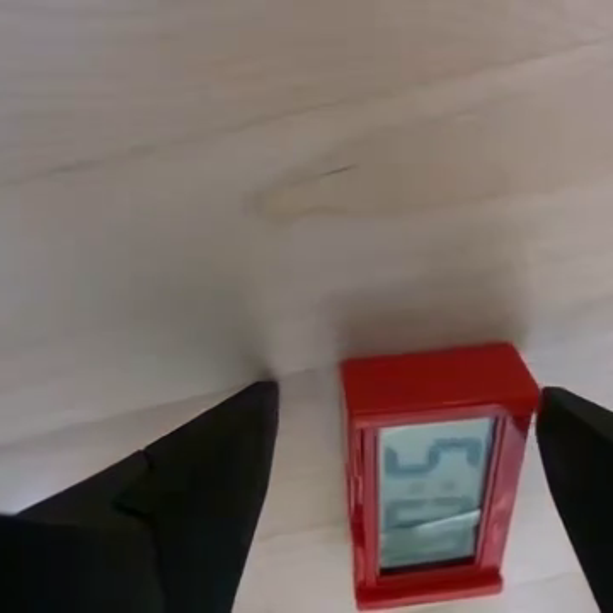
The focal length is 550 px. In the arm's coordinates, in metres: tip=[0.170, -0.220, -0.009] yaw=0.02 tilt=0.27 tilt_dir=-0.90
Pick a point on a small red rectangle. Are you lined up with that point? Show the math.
Small red rectangle: at (438, 477)
Spot straight below the gripper: (403, 407)
Gap right in the image ~ 0.005 m
Gap up in the image ~ -0.010 m
Image right, in the arm's axes = (cos(yaw), sin(yaw)) = (cos(0.02), sin(0.02)) = (1.000, 0.020)
Image up, in the arm's axes = (-sin(yaw), cos(yaw)) = (-0.020, 1.000)
Move = gap right * image right + gap up * image up = 0.005 * (1.000, 0.020) + (-0.010) * (-0.020, 1.000) = (0.005, -0.010) m
Goal = tip + move = (0.170, -0.220) + (0.005, -0.010) = (0.175, -0.230) m
Distance to move = sqrt(0.005**2 + (-0.010)**2) = 0.011 m
Lined up (within 0.02 m)? 0.011 < 0.02, so yes
